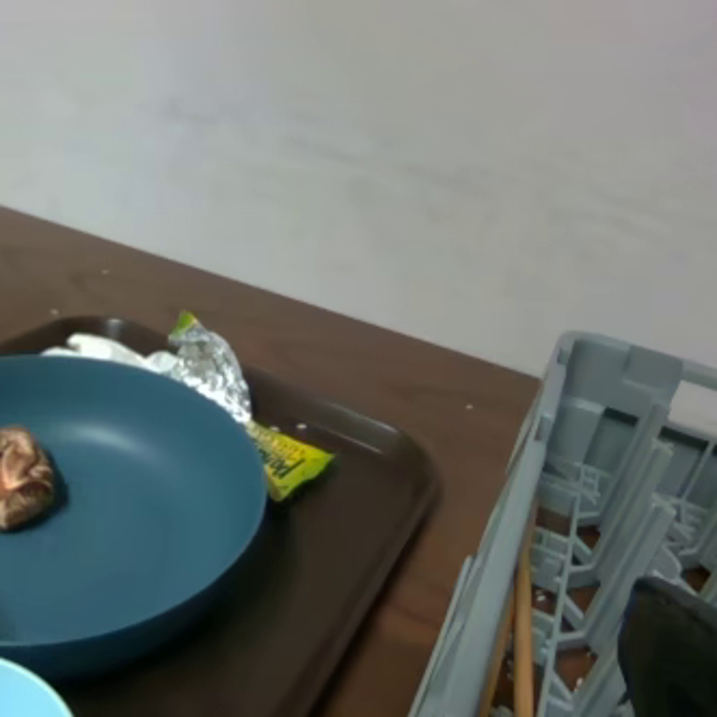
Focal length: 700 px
[request] So is the bowl at column 63, row 594 left of the fingers, or right of them? Reply in plain English.
[reply] It's left for the bowl at column 63, row 594.
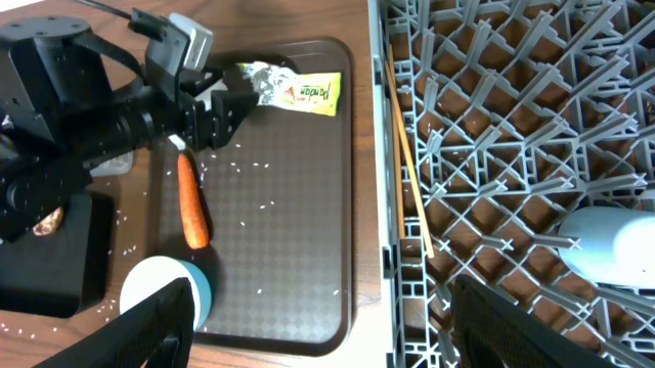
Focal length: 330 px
[request] So is the carrot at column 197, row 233 left of the fingers, or right of them? Reply in plain English.
[reply] It's left for the carrot.
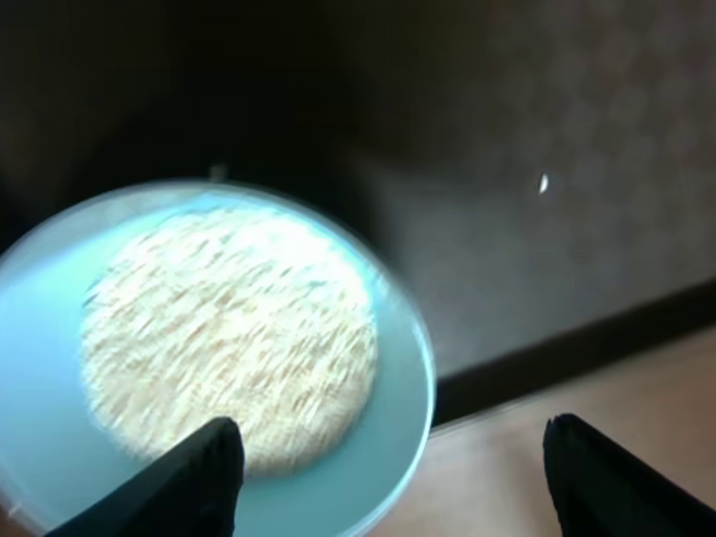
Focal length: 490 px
[request] So is the bowl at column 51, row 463 left of the fingers, or right of them? Reply in plain English.
[reply] It's left for the bowl.
